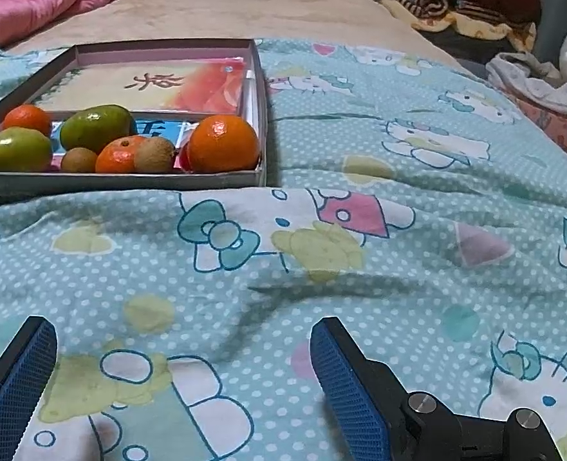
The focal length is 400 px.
In this image, the depth of the surface at (347, 138) is roughly 0.297 m.
The vector from the surface at (475, 246) to the surface at (216, 425) has a length of 0.153 m.
A straight line from the surface at (483, 184) to the surface at (286, 323) would be 0.183 m long.
The surface at (144, 190) lies at roughly 0.191 m from the camera.
The surface at (483, 184) is at a depth of 0.257 m.
Comparing the surface at (475, 246) with the surface at (203, 346), the object at greater depth is the surface at (475, 246).
In terms of distance to the camera, between the surface at (286, 323) and the surface at (216, 425) the larger belongs to the surface at (286, 323).
